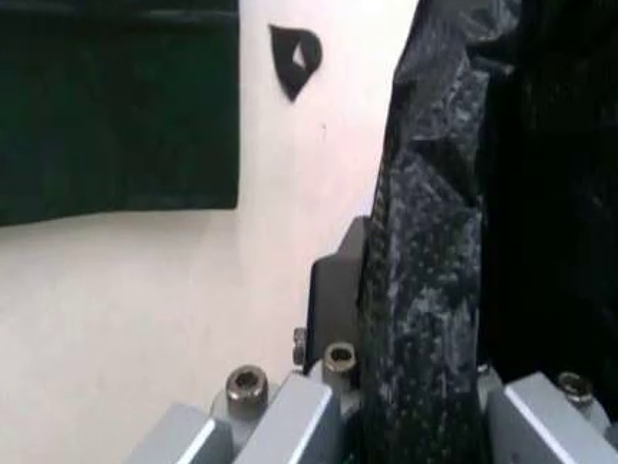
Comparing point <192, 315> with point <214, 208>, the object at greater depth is point <192, 315>.
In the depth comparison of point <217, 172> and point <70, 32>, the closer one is point <70, 32>.
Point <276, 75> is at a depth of 41.0 centimeters.
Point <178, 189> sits 38.3 centimeters from the camera.
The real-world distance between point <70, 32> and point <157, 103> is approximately 6.4 centimeters.
